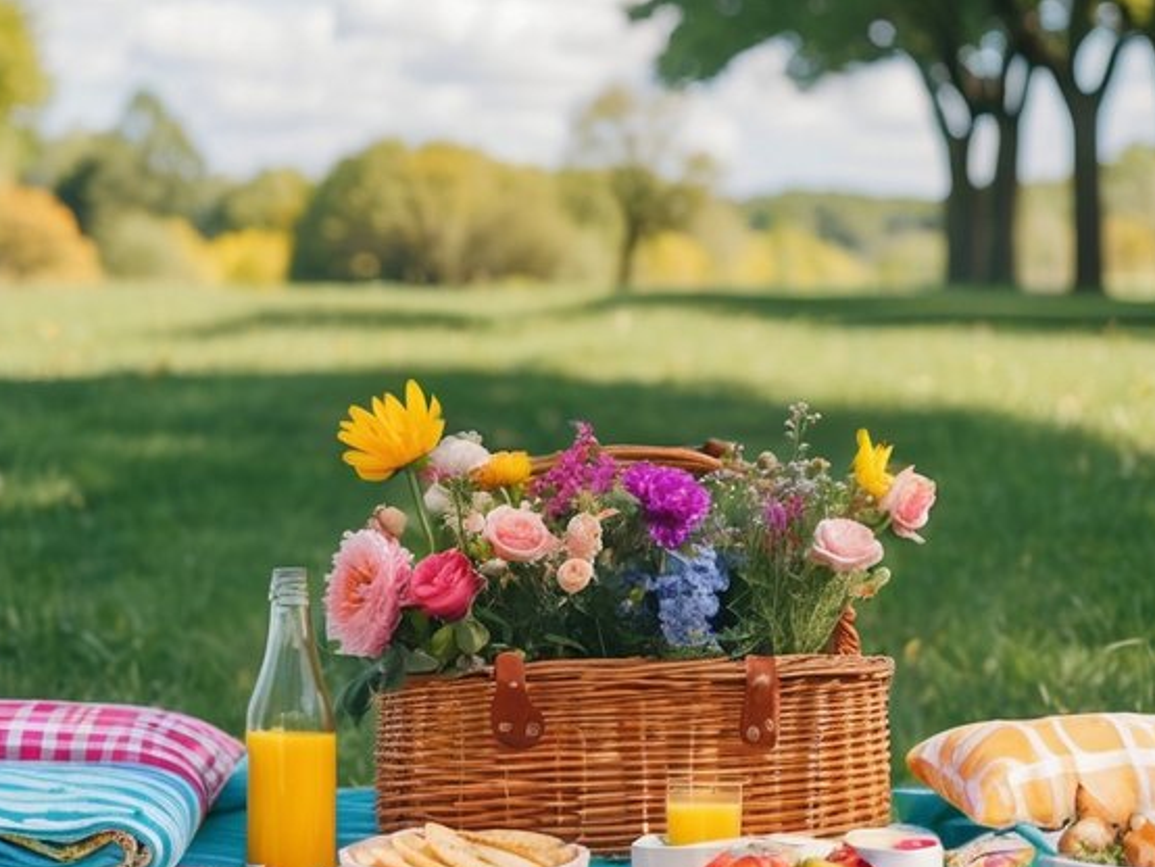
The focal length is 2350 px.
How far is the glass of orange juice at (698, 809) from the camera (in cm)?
388.9
